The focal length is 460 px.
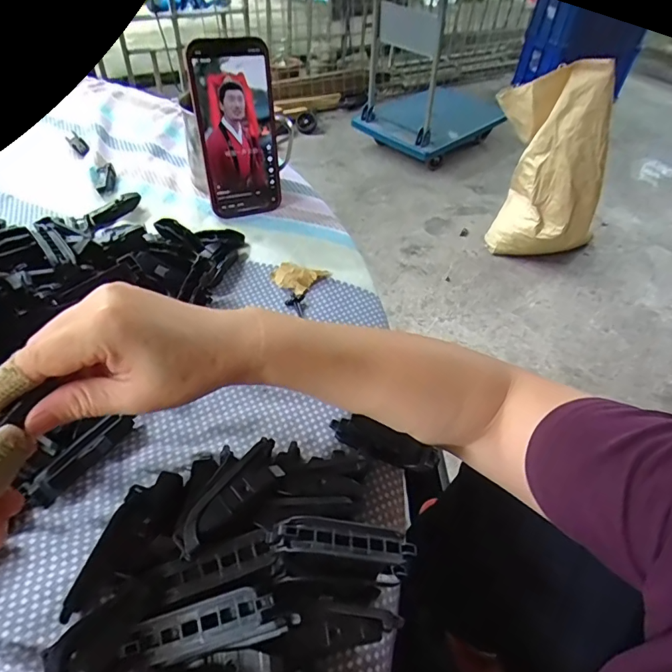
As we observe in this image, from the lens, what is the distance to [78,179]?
52.9 centimetres

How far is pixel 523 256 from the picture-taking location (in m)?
1.880

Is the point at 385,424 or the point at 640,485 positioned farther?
the point at 385,424

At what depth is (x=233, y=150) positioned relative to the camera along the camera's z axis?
1.538 feet

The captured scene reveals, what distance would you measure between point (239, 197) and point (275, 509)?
1.142 feet

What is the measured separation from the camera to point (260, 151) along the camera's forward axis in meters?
0.481

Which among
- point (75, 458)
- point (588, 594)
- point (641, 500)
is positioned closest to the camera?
point (641, 500)

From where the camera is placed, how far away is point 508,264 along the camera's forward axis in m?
1.764

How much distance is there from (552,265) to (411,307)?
2.198 feet

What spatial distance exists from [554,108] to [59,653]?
187.2cm

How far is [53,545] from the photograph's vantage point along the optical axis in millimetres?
265

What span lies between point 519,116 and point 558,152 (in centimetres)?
29.1

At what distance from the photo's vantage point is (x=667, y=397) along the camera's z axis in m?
1.416

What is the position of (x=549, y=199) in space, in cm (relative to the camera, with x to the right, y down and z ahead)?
(77.7, -49.7, 168.2)

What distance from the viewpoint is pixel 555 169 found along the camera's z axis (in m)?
1.603

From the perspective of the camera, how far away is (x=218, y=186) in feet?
1.580

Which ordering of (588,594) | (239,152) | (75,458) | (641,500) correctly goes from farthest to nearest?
(239,152) → (588,594) → (75,458) → (641,500)

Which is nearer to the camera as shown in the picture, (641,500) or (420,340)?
(641,500)

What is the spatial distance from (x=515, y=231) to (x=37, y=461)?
182.7cm

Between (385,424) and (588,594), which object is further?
(588,594)

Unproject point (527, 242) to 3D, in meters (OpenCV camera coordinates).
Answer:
(0.750, -0.365, 1.813)

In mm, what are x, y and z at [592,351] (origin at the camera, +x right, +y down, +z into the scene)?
(854, 52, 1541)

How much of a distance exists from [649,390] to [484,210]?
103.2 cm
